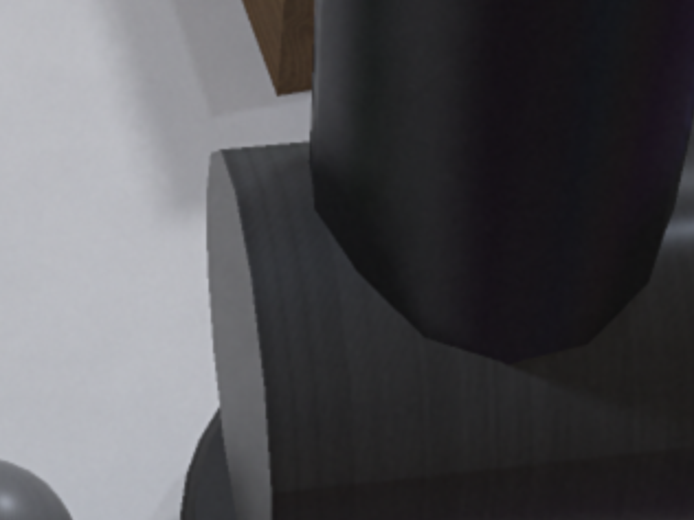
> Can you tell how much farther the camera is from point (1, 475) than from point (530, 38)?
Roughly 5.8 in.
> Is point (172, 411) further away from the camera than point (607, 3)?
Yes
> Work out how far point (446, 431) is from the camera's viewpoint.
Approximately 15.2 in.
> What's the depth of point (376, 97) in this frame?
Its depth is about 13.9 in.
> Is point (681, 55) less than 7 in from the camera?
No
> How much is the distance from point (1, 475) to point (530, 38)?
Approximately 8.4 in.
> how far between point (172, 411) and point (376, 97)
Around 8.9 in, point to point.
